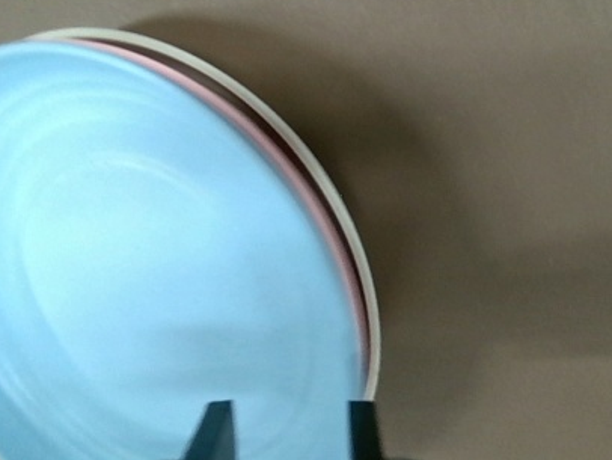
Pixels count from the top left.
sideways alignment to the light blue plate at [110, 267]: Left: 7.0 cm
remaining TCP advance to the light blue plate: 6.0 cm
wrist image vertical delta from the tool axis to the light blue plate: Up: 3.6 cm
